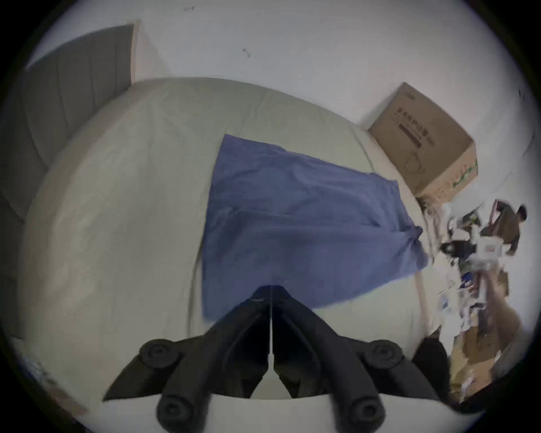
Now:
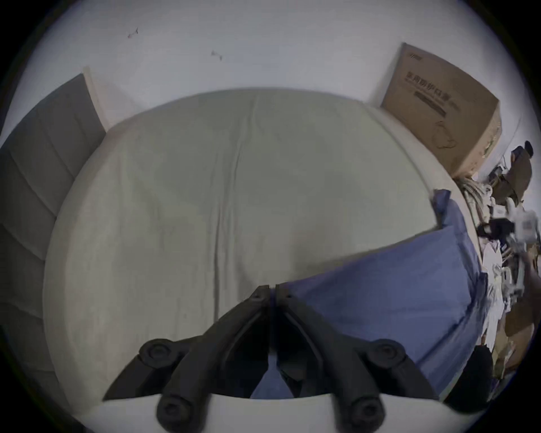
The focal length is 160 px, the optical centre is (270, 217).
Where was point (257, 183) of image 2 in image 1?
[254, 143]
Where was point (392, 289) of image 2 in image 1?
[333, 228]
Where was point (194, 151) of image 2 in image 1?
[214, 116]
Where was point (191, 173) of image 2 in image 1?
[210, 127]
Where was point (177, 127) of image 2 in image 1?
[202, 97]
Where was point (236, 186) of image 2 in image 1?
[240, 142]
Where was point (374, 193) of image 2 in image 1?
[332, 173]
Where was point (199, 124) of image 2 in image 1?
[220, 100]
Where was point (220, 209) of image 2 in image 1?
[227, 150]
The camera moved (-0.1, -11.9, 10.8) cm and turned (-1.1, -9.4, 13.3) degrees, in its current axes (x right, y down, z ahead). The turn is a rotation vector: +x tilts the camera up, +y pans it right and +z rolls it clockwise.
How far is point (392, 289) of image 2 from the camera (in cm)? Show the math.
Match in image 1: (333, 228)
Lens distortion: too large to triangulate
Depth: about 16.8 cm
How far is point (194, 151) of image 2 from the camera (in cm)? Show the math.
Match in image 1: (214, 116)
Lens distortion: too large to triangulate
Depth: about 28.6 cm
